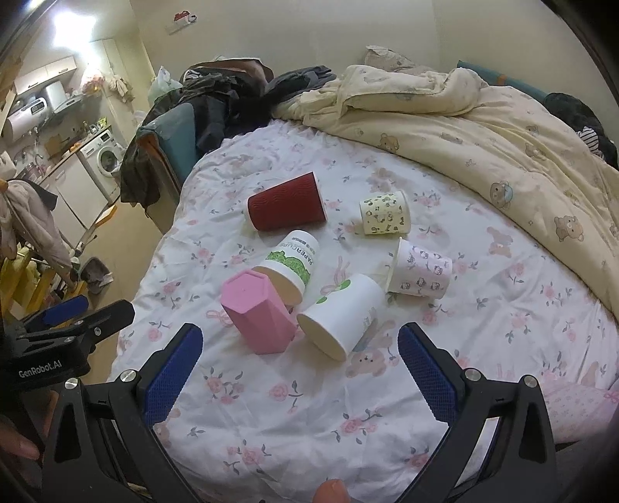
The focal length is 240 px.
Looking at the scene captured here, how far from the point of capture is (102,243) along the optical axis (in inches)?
59.35

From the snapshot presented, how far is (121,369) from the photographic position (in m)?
0.228

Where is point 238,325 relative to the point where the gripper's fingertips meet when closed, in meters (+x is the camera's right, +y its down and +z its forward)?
(-0.062, 0.031, 0.095)

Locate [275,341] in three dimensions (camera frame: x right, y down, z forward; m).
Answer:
(-0.026, 0.089, 0.243)

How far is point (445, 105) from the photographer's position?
1.421 ft

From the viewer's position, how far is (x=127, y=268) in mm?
1188

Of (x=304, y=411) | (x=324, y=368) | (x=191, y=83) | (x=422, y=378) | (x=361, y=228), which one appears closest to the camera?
(x=422, y=378)

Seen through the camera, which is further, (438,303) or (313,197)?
(313,197)

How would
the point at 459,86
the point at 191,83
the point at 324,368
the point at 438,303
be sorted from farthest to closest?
1. the point at 191,83
2. the point at 459,86
3. the point at 438,303
4. the point at 324,368

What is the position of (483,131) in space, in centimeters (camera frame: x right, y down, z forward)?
(46.4, -31.8, 40.1)

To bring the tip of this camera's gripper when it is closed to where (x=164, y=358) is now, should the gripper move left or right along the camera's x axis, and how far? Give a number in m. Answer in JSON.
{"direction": "left", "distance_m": 0.055}

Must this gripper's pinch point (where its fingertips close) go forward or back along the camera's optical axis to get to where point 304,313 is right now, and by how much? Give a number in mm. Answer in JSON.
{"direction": "forward", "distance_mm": 98}

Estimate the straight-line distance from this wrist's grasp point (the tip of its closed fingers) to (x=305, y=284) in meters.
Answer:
0.159

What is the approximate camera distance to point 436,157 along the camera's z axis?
0.389m

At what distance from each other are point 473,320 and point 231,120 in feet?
3.321

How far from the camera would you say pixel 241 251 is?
14.89 inches

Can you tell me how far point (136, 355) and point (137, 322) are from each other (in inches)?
2.13

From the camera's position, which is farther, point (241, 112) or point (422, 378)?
point (241, 112)

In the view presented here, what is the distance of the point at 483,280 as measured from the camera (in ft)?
0.815

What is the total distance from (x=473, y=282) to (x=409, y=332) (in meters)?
0.237

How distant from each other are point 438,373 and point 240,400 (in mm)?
225

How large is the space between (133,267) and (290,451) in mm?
1416

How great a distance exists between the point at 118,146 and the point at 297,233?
3.034 m

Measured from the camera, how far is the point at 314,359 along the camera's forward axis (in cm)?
24.7

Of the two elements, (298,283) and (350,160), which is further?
(350,160)

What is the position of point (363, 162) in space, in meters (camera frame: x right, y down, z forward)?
(0.147, -0.218, 0.502)

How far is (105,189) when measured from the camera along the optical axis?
1906 mm
